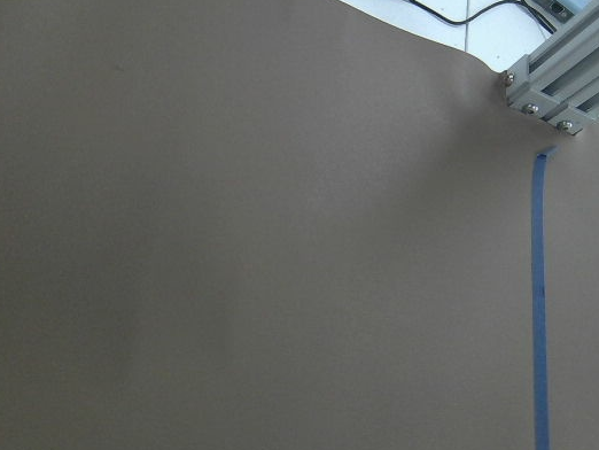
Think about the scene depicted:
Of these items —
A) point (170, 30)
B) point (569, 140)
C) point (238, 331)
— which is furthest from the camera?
point (569, 140)

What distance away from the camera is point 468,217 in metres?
0.337

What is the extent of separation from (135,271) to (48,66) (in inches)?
4.53

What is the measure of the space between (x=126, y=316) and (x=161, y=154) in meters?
0.085

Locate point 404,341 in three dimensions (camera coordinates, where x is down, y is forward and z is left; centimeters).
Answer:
(6.3, 28.8, -5.7)

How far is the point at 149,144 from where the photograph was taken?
277 millimetres

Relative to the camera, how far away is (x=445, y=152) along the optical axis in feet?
1.149

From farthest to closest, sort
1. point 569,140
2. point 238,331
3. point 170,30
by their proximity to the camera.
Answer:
point 569,140 → point 170,30 → point 238,331

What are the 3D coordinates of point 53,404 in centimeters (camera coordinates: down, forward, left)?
(7.3, 22.0, 10.0)

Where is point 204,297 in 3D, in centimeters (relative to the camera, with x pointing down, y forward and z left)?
(3.5, 25.8, 4.5)

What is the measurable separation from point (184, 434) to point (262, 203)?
0.120 metres

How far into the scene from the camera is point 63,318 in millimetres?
233

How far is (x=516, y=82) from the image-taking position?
1.231 ft

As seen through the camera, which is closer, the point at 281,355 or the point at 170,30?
the point at 281,355

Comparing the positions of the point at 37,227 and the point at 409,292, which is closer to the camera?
the point at 37,227

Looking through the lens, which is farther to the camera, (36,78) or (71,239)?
(36,78)

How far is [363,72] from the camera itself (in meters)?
0.349

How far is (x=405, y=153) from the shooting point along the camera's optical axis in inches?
13.28

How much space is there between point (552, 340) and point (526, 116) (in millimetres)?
165

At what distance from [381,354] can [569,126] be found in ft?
0.777

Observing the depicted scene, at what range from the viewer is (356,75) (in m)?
0.346

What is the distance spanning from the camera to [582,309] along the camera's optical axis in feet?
1.129

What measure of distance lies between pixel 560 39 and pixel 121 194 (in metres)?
0.291
